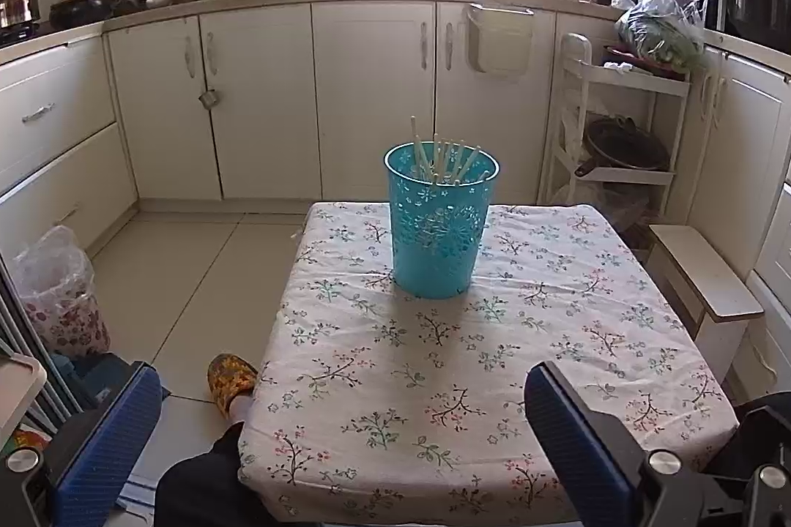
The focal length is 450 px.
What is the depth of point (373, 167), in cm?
148.7
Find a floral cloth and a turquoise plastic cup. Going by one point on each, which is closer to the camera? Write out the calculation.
Floral cloth: at (491, 394), depth ≈ 40.5 cm
Turquoise plastic cup: at (441, 225), depth ≈ 47.8 cm
Compare the depths: 40.5 < 47.8
Closer to the camera: floral cloth
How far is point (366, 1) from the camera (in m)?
1.200
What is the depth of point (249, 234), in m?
1.543
